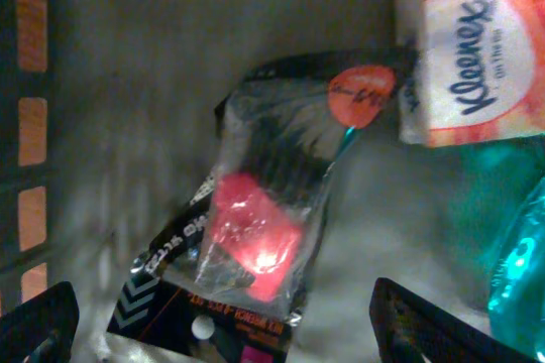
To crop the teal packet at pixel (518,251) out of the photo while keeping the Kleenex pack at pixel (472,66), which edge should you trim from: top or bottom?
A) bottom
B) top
A
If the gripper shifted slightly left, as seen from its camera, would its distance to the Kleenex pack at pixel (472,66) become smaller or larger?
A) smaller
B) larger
B
